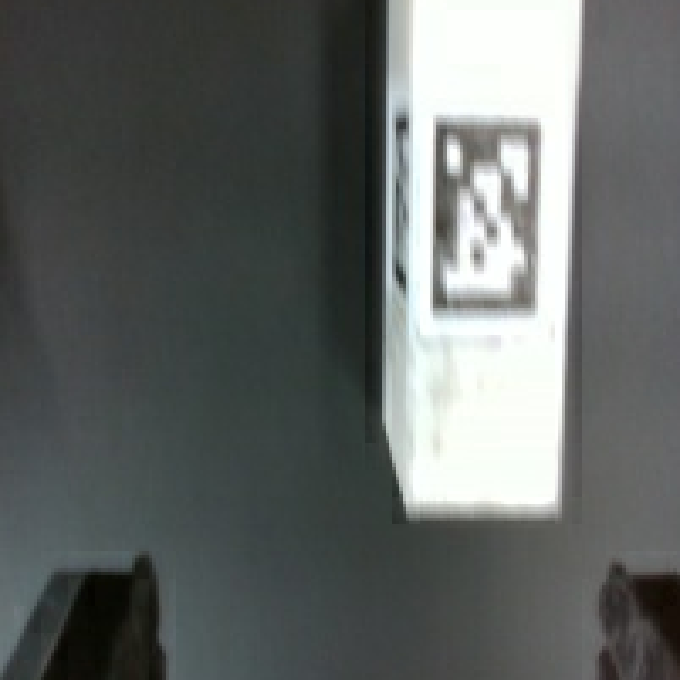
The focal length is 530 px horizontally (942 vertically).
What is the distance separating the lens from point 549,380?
102 mm

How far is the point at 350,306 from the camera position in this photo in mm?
132

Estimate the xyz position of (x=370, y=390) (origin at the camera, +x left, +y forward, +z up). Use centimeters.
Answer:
(-0.8, 13.5, -0.7)

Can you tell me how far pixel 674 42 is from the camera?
0.13 metres

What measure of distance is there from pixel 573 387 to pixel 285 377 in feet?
0.24

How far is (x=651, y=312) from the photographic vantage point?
5.43 inches

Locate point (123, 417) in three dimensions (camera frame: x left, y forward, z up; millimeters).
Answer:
(53, 132, -11)

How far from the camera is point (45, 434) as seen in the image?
131 mm

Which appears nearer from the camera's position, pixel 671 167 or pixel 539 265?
pixel 539 265

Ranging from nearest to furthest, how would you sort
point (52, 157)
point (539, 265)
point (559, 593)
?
point (539, 265), point (52, 157), point (559, 593)

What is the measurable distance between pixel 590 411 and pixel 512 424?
1.94 inches

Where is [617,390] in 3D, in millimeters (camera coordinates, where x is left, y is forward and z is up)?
(-73, 140, -7)

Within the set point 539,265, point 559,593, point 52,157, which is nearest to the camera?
point 539,265

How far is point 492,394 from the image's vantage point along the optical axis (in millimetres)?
102

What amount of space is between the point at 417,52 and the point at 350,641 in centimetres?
8.9

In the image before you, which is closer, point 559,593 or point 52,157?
point 52,157

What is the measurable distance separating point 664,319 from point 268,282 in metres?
0.10

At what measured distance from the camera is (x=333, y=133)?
0.13 metres

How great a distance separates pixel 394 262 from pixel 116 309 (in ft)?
0.22

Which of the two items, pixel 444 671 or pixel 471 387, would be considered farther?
pixel 444 671

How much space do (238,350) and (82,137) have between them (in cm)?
4.5

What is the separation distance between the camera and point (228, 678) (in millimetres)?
142

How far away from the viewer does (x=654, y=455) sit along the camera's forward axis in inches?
5.61
